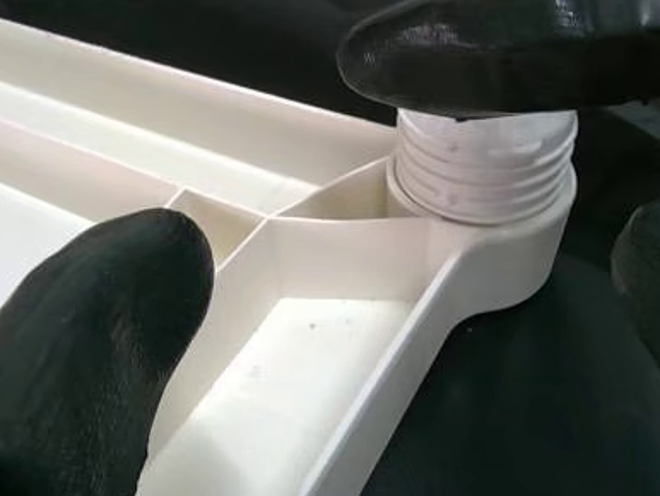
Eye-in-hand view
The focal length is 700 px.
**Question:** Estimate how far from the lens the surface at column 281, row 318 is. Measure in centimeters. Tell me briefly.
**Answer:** Depth: 18 centimetres.

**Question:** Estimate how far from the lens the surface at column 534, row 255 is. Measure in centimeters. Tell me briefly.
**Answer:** Depth: 17 centimetres.

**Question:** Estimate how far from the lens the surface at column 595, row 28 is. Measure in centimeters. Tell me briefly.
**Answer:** Depth: 11 centimetres.

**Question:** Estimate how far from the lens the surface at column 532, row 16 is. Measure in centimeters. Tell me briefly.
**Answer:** Depth: 11 centimetres.

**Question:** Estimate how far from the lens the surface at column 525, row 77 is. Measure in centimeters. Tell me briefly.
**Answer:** Depth: 11 centimetres.

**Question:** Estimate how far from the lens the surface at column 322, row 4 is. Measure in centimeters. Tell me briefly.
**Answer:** Depth: 30 centimetres.

